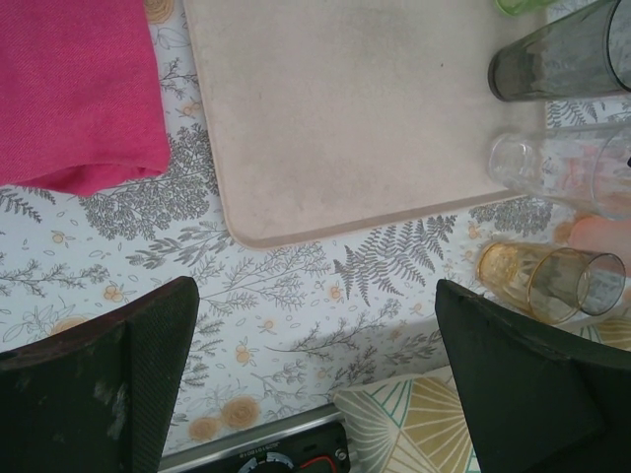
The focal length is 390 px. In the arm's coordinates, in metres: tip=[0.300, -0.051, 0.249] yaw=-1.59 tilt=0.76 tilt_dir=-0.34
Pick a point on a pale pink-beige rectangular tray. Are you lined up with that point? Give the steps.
Pale pink-beige rectangular tray: at (353, 113)
Going straight down, the gripper lands at: (245, 220)
Gap right in the image ≈ 0.109 m
Gap up in the image ≈ 0.105 m
Image right, in the arm's axes = (cos(yaw), sin(yaw)) = (cos(-1.59), sin(-1.59)) = (-0.019, -1.000)
Image up, in the arm's axes = (-sin(yaw), cos(yaw)) = (1.000, -0.019)
Move = gap right × image right + gap up × image up = 0.109 × (-0.019, -1.000) + 0.105 × (1.000, -0.019) = (0.103, -0.111) m
New position = tip + move = (0.300, -0.051) + (0.103, -0.111) = (0.403, -0.162) m
Distance to move = √(0.103² + (-0.111)²) = 0.151 m
Lined up (within 0.02 m)? 0.151 ≥ 0.02, so no
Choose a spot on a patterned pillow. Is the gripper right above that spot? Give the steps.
Patterned pillow: at (406, 426)
Going straight down, the gripper lands at: (245, 220)
Gap right in the image ≈ 0.134 m
Gap up in the image ≈ -0.187 m
Image right, in the arm's axes = (cos(yaw), sin(yaw)) = (cos(-1.59), sin(-1.59)) = (-0.019, -1.000)
Image up, in the arm's axes = (-sin(yaw), cos(yaw)) = (1.000, -0.019)
Move = gap right × image right + gap up × image up = 0.134 × (-0.019, -1.000) + (-0.187) × (1.000, -0.019) = (-0.190, -0.130) m
New position = tip + move = (0.300, -0.051) + (-0.190, -0.130) = (0.110, -0.181) m
Distance to move = √((-0.190)² + (-0.130)²) = 0.230 m
Lined up (within 0.02 m)? 0.230 ≥ 0.02, so no
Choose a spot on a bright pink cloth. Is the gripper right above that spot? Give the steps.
Bright pink cloth: at (82, 115)
Going straight down, the gripper lands at: (245, 220)
Gap right in the image ≈ -0.124 m
Gap up in the image ≈ 0.088 m
Image right, in the arm's axes = (cos(yaw), sin(yaw)) = (cos(-1.59), sin(-1.59)) = (-0.019, -1.000)
Image up, in the arm's axes = (-sin(yaw), cos(yaw)) = (1.000, -0.019)
Move = gap right × image right + gap up × image up = -0.124 × (-0.019, -1.000) + 0.088 × (1.000, -0.019) = (0.090, 0.122) m
New position = tip + move = (0.300, -0.051) + (0.090, 0.122) = (0.390, 0.071) m
Distance to move = √(0.090² + 0.122²) = 0.152 m
Lined up (within 0.02 m)? 0.152 ≥ 0.02, so no
